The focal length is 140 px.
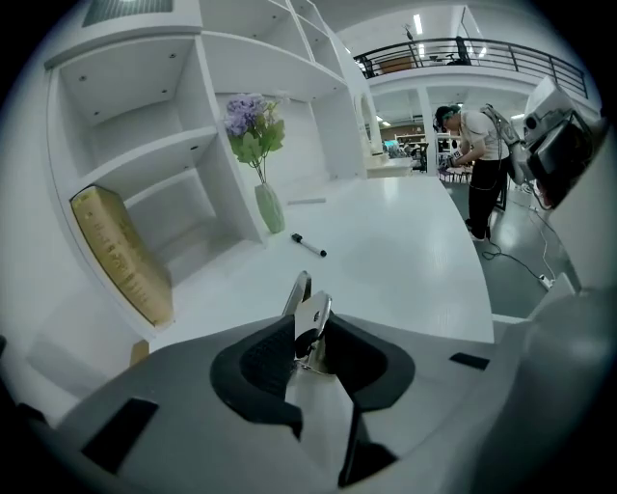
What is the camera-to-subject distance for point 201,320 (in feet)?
0.573

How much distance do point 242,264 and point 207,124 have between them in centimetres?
27.0

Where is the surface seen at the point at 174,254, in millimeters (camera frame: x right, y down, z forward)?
(-393, 24, 336)

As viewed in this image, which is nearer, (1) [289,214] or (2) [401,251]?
(2) [401,251]

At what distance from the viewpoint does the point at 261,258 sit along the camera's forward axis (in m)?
0.285

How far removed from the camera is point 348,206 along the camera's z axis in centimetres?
41.2

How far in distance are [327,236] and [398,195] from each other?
12.06 inches

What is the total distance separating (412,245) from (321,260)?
147 millimetres

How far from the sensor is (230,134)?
0.211 metres

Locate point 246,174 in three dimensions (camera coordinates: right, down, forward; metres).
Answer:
(-0.232, -0.269, 0.486)

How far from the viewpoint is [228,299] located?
20.4 centimetres

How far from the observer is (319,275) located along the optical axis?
8.00 inches

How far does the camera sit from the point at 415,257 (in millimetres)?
179

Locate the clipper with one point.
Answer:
(309, 311)

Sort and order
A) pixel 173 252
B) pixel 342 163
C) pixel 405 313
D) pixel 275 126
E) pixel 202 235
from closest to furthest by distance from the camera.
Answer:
pixel 405 313 → pixel 275 126 → pixel 173 252 → pixel 202 235 → pixel 342 163

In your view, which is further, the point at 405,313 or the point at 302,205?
the point at 302,205

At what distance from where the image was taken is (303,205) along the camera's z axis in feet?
1.798

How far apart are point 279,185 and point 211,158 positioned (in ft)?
1.254
